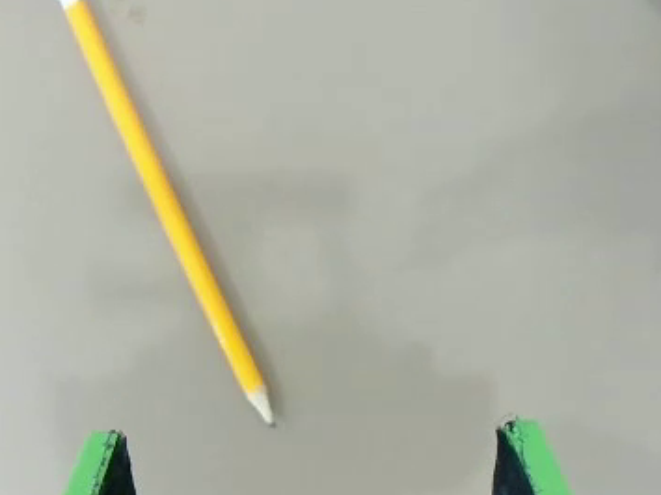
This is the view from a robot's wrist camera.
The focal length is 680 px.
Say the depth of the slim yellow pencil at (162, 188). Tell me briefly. The camera sees the slim yellow pencil at (162, 188) at a depth of 8.8 in.
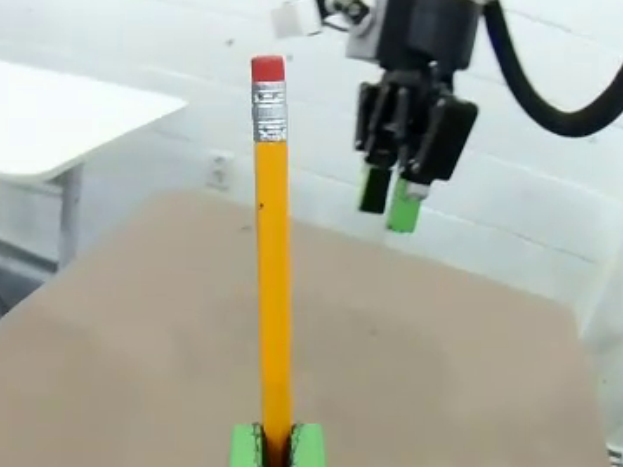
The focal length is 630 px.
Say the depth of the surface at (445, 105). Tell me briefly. The camera sees the surface at (445, 105) at a depth of 15.6 in.
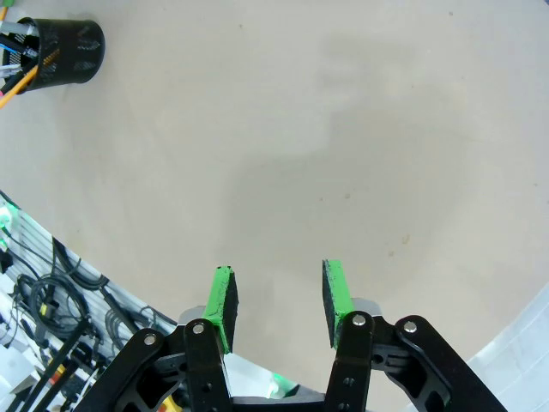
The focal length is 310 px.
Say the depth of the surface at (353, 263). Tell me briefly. The camera sees the surface at (353, 263) at a depth of 13.0 in.
